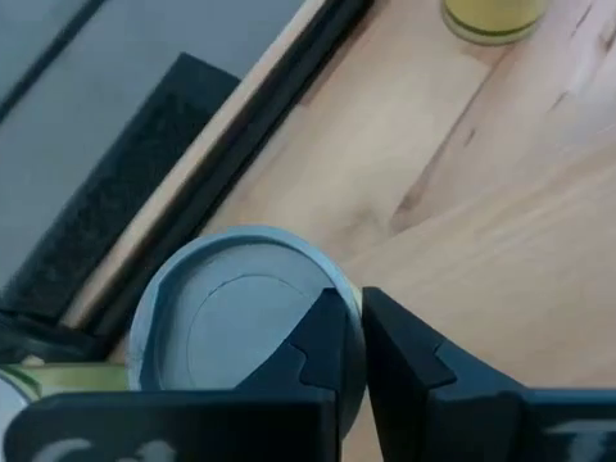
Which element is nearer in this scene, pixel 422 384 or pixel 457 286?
pixel 422 384

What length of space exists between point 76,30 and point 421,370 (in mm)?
1874

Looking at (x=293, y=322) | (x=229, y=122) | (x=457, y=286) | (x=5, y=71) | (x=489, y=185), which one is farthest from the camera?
(x=5, y=71)

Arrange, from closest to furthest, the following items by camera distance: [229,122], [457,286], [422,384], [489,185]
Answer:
[422,384], [457,286], [489,185], [229,122]

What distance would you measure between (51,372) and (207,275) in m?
0.059

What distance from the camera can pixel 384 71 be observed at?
0.915 ft

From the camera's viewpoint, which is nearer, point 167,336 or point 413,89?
point 167,336

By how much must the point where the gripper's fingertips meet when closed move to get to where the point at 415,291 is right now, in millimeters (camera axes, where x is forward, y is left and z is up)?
(85, -39, -8)

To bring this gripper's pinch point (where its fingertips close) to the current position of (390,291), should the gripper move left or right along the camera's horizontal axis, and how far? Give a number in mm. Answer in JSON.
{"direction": "right", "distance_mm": 28}

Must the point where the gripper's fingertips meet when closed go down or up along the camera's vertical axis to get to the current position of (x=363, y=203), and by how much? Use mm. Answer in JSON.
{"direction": "up", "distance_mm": 37}

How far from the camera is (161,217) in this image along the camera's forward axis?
26.0 cm

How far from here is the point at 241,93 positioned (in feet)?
0.924

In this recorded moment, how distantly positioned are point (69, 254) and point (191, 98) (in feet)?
1.238

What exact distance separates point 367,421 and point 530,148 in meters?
0.183

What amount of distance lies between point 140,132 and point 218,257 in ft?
1.767

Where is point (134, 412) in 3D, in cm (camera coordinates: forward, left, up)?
(3.6, 1.5, -1.6)

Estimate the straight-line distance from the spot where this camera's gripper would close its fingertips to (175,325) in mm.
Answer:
52

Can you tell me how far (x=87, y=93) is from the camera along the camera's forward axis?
144.0 cm

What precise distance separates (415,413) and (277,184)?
220 mm

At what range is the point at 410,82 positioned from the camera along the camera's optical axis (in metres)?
0.273

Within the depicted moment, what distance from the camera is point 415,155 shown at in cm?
25.9

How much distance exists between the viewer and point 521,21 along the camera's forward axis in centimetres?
25.1

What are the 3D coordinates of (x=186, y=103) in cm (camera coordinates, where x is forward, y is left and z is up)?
(59.2, 17.2, 18.1)

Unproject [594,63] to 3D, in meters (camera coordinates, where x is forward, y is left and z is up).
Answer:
(0.254, -0.178, 0.104)

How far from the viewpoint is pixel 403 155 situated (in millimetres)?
261

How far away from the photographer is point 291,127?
0.280 metres

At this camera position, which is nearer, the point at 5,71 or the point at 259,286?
the point at 259,286
